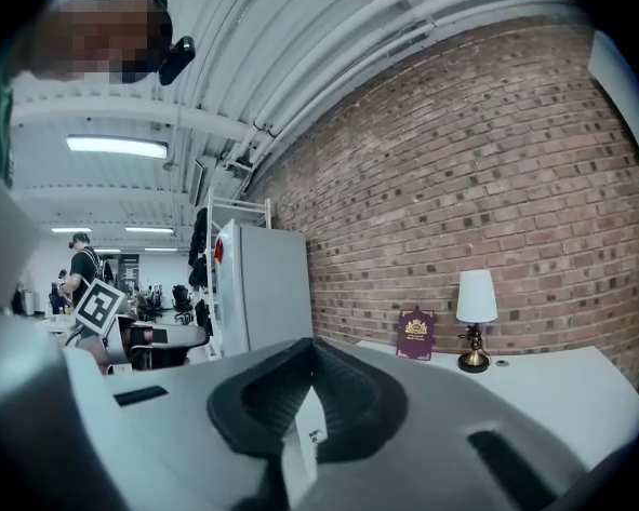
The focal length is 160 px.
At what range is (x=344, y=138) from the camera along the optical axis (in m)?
1.037

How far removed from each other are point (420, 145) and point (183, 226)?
4837 millimetres

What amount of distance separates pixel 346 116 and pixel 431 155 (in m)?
0.746

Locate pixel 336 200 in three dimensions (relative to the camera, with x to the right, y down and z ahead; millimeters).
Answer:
(121, -381, 1096)

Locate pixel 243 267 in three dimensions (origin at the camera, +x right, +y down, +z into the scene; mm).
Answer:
(-420, 65, 850)

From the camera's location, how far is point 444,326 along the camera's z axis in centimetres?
61.6

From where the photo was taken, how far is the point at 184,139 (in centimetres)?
140.3

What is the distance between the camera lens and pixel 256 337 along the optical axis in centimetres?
82.8

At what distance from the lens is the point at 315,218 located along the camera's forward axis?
1246mm

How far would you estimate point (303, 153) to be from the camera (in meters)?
1.374

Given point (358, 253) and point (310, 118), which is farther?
point (310, 118)

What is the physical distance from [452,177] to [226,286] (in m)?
1.339

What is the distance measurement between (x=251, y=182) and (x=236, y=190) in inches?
10.71

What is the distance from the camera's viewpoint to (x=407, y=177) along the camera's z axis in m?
0.755

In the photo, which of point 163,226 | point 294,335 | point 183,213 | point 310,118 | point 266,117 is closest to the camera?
point 294,335

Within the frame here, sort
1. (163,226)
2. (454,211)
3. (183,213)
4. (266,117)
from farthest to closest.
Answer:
1. (163,226)
2. (183,213)
3. (266,117)
4. (454,211)

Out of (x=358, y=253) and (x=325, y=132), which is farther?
(x=325, y=132)

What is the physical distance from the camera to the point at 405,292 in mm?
765

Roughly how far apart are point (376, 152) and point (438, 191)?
0.437 meters

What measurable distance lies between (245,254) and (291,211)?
2.444ft

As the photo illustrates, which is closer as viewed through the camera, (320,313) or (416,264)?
(416,264)

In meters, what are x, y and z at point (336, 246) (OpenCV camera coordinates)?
(0.117, -0.059, 1.094)

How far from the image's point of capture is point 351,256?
1.005m
